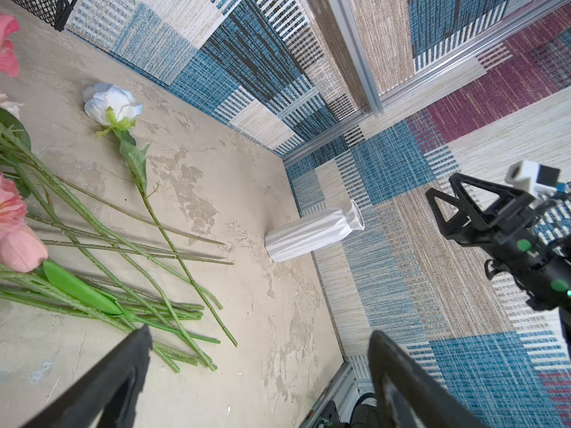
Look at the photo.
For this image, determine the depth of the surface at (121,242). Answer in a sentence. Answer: It's roughly 283 millimeters from the lens.
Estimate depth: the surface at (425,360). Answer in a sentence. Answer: Its depth is about 744 millimeters.
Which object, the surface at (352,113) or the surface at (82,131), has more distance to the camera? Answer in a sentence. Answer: I'd go with the surface at (352,113).
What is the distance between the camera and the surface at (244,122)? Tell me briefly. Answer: Maybe 744 millimeters.
